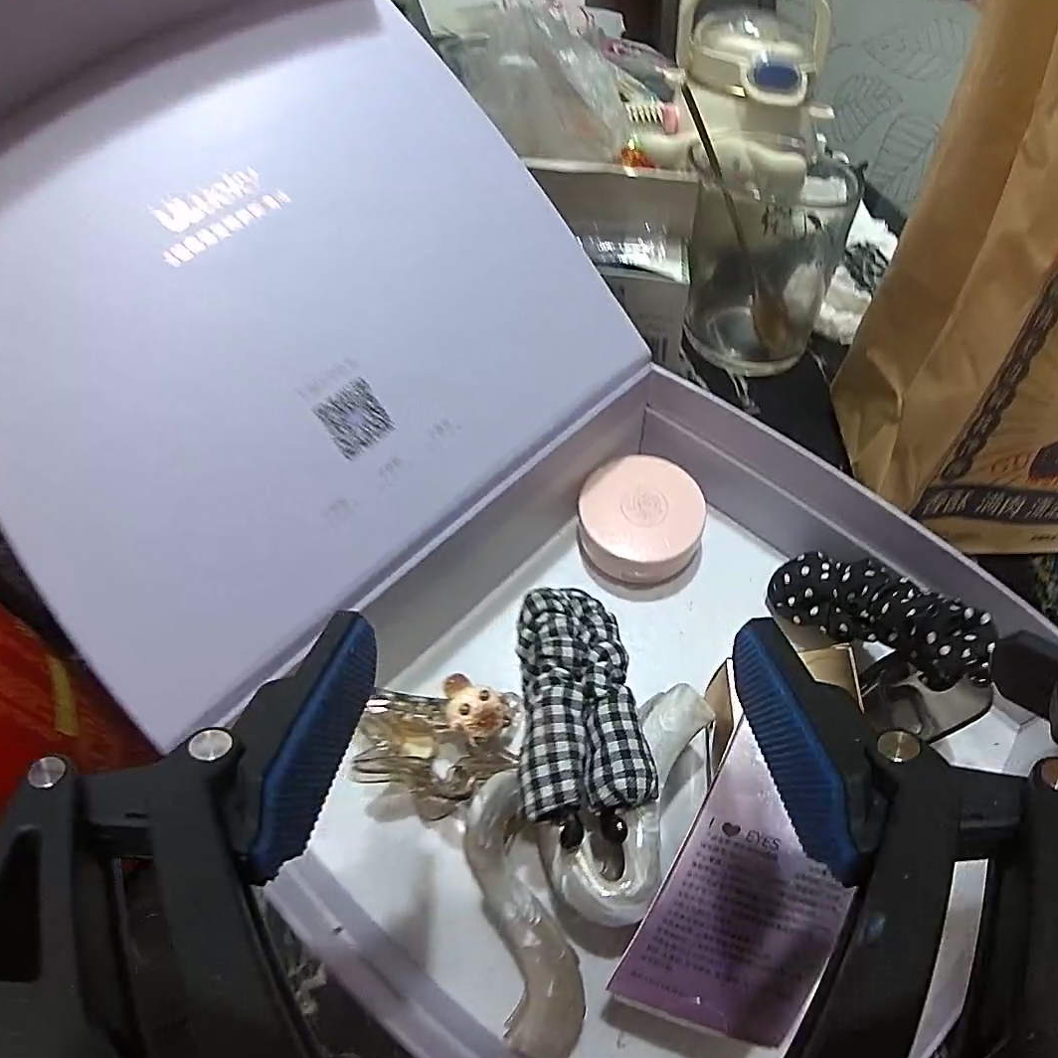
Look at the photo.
If you covered the half of the photo that does show the box lid, which half would stay visible, right or left?
right

If this picture were rotated 90 degrees clockwise, which of the box lid or the pink round compact would be further left?
the pink round compact

Counting the pink round compact and the box lid, how many lie further right in the image than the box lid: none or one?
one

If fog creeps into the image from the bottom edge, which of the box lid or the black-and-white checked scrunchie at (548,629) is swallowed first?
the black-and-white checked scrunchie

